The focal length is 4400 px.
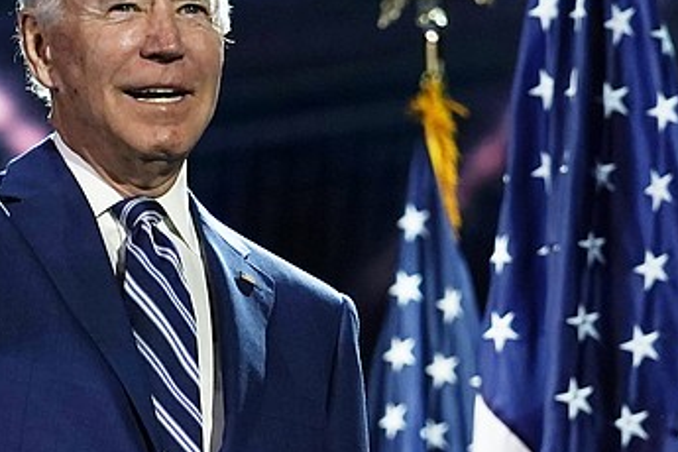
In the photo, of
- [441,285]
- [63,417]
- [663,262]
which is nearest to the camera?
[63,417]

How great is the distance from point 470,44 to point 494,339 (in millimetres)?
2705

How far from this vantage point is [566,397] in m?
7.55

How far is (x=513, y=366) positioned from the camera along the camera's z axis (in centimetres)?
782

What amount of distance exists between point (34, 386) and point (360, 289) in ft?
21.2

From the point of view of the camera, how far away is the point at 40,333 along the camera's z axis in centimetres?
399

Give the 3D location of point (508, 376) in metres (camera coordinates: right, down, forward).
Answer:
(0.30, 0.27, 7.81)

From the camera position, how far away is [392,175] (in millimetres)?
10522

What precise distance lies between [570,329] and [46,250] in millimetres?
3596

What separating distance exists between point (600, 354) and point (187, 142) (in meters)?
3.56

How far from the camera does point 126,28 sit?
13.7 feet

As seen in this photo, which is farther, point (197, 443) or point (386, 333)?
point (386, 333)

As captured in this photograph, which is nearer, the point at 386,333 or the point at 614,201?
the point at 614,201

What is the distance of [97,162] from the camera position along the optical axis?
4284 mm

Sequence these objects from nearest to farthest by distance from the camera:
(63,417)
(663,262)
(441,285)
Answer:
1. (63,417)
2. (663,262)
3. (441,285)

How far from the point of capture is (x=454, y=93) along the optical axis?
412 inches

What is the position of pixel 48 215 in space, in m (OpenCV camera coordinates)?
(-0.27, -0.01, 4.16)

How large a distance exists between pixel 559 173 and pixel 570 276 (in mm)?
305

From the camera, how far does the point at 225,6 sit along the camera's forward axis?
447 cm

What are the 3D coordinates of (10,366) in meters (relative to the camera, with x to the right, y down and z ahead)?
(-0.29, 0.13, 3.94)

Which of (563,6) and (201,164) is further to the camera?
(201,164)

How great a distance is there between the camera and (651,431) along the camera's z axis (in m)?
7.59

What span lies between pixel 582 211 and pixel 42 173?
362 cm
